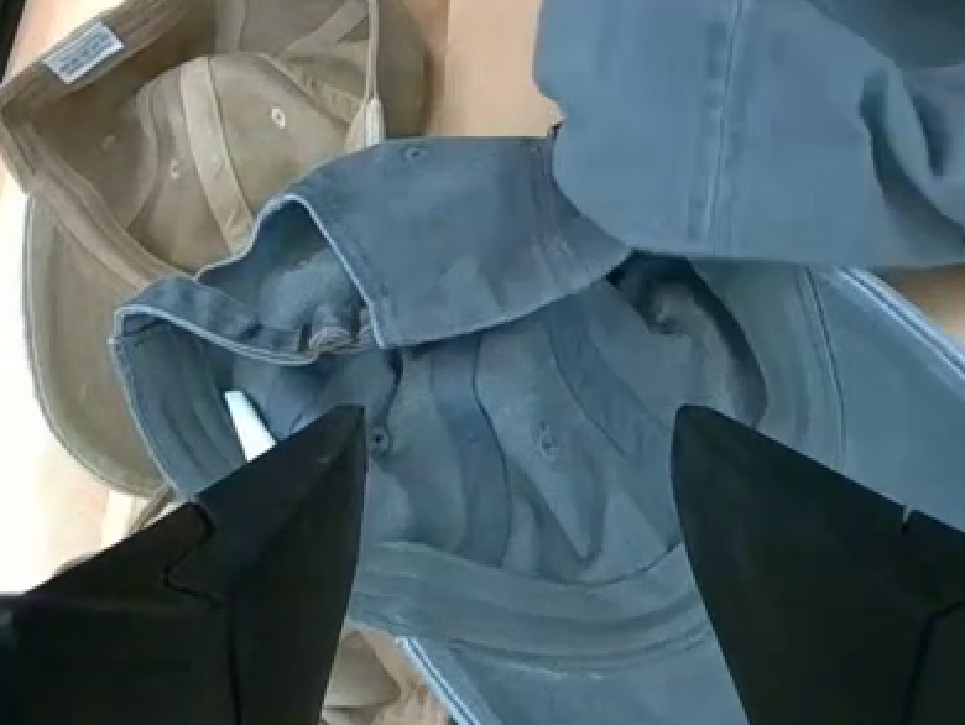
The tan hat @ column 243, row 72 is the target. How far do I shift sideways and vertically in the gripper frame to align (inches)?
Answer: The in-plane displacement from the gripper axis to the tan hat @ column 243, row 72 amounts to 3.8in to the left and 1.4in up.
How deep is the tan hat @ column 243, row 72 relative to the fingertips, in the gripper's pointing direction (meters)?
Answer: Roughly 0.270m.
